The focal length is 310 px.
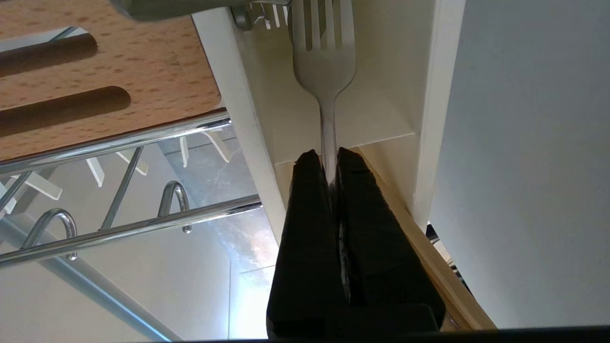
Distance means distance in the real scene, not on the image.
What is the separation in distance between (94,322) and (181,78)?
0.42m

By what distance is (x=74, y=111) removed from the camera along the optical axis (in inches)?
4.07

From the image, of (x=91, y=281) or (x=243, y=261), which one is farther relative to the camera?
(x=243, y=261)

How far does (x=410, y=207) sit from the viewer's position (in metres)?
0.15

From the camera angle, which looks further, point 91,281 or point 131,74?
point 91,281

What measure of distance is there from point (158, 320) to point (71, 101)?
521 millimetres

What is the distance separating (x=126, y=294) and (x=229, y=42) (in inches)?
19.34

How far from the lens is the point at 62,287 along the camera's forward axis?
35.4 centimetres

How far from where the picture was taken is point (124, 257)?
18.73 inches

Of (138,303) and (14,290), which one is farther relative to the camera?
(138,303)

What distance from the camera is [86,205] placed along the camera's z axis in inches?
17.10

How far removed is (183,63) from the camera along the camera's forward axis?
0.318 feet

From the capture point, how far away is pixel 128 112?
0.341 feet

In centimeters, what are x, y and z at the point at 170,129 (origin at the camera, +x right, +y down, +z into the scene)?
(-4.8, -1.7, 11.1)

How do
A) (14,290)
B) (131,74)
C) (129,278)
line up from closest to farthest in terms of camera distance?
(131,74), (14,290), (129,278)

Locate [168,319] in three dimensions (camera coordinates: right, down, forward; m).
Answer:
(-0.244, 0.255, 0.546)

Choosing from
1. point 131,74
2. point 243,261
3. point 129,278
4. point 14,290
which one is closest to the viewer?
point 131,74

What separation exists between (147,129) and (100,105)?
16 millimetres

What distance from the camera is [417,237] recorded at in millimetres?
145

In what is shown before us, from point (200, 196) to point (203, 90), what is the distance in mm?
863

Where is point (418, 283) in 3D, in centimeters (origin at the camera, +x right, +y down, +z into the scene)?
(2.5, 2.4, 6.9)

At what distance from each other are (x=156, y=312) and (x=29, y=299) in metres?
0.23

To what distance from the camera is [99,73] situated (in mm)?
96
